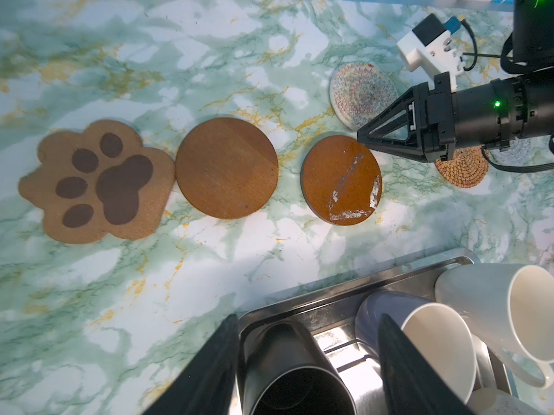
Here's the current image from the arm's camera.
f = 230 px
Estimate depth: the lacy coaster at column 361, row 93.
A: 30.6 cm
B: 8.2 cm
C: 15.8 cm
A
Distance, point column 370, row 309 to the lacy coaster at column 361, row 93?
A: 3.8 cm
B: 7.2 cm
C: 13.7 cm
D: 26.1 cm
D
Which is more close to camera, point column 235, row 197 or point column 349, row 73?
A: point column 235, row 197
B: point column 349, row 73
A
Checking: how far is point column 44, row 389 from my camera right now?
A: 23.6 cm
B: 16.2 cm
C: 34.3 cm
A
